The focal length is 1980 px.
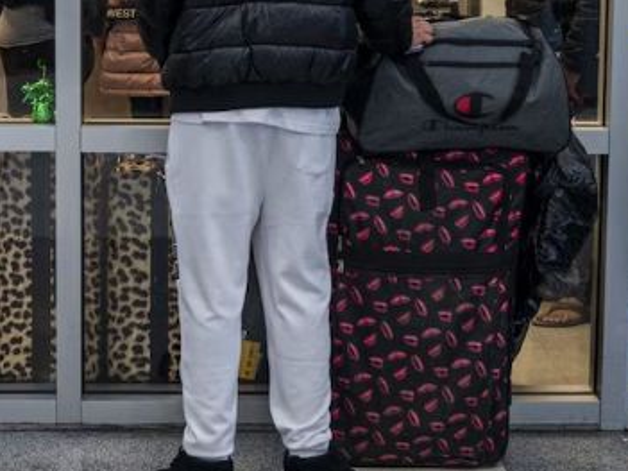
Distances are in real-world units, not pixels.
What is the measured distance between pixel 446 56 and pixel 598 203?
0.71m

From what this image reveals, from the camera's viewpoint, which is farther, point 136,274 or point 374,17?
point 136,274

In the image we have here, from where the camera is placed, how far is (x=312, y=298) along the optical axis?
438 centimetres

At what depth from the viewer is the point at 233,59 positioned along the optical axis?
417 cm

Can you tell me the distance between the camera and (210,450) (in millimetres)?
4375

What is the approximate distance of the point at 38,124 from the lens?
197 inches

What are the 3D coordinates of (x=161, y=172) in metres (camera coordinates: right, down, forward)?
(-0.39, -0.16, 5.06)

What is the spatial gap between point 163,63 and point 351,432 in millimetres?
1006

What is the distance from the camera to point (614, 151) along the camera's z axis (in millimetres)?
5005

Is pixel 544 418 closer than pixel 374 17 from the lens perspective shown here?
No

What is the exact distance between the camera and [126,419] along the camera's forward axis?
5.09 metres

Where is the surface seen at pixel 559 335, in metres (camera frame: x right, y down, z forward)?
(0.64, 0.26, 5.20)

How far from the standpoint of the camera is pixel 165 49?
4.31m

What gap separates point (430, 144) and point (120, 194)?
0.97 meters

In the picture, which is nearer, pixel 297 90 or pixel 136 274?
pixel 297 90

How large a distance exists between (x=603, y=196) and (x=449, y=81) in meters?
0.76

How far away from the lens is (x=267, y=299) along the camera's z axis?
440 centimetres

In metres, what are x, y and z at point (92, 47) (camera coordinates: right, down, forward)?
(-0.56, -0.47, 4.95)

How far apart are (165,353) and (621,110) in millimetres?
1321

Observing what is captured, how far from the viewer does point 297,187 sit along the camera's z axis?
430 centimetres

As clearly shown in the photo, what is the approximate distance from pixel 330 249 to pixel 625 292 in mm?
876
